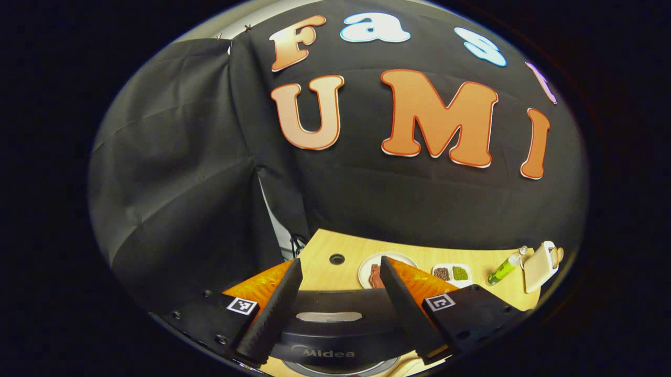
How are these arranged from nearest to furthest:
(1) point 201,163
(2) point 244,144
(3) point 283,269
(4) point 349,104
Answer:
(3) point 283,269
(4) point 349,104
(1) point 201,163
(2) point 244,144

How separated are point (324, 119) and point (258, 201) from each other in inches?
26.23

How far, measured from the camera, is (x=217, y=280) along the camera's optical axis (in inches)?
23.65

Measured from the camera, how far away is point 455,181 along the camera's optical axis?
414 millimetres

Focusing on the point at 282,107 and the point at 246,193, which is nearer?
the point at 282,107

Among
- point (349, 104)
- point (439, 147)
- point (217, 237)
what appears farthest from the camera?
point (217, 237)

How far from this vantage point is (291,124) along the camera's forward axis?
592mm

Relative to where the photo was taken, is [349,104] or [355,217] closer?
[349,104]

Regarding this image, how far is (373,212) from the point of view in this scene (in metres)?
0.619

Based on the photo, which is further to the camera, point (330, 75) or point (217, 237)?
point (217, 237)

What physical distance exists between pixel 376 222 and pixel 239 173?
685mm

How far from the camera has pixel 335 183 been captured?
2.096 feet

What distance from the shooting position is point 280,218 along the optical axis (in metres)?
1.038

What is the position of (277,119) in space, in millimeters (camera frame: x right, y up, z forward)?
(-261, 374, 655)

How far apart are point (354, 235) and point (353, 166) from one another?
370 millimetres

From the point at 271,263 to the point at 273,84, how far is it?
1.278m

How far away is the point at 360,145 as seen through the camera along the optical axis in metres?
0.518

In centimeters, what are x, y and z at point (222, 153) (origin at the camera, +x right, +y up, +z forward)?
(-51.5, 20.1, 62.2)

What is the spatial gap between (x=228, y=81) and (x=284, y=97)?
41.6 cm

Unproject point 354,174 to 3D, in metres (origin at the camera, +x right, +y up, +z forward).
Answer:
(0.068, 0.071, 0.583)

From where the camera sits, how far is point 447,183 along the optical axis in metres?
0.431

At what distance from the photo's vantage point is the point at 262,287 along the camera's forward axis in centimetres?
8.8

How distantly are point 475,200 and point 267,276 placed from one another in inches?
22.67
